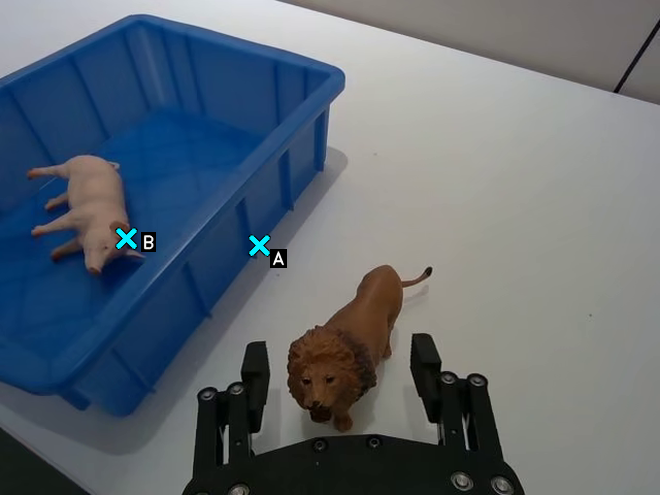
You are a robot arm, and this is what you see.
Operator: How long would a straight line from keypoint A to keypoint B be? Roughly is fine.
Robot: 0.08 m
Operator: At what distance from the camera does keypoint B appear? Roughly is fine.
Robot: 0.23 m
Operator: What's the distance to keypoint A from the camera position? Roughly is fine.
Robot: 0.26 m
